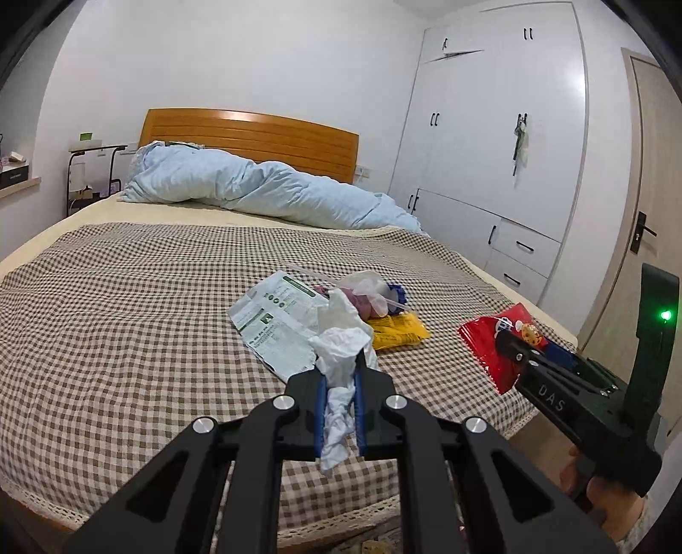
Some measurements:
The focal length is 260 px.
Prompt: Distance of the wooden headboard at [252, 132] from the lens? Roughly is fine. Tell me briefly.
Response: Roughly 65 inches from the viewpoint.

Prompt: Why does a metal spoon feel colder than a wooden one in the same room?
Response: Metal conducts heat away from the skin faster than wood does.

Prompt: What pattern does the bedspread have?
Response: The bedspread has a small brown and cream check pattern.

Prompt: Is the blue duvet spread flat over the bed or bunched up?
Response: The blue duvet is bunched up in a long heap near the headboard.

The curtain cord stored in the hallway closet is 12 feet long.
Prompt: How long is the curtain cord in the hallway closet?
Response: 12 feet

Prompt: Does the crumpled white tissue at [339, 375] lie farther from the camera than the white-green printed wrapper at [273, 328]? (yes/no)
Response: No.

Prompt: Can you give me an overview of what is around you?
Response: I'm facing a bed in a white-walled bedroom, with bedding bunched near the headboard and some wrappers and crumpled white material on the cover. Tall white cupboards and a door are on the right. Another black gripper with a green light is at the right edge, with a hand near it.

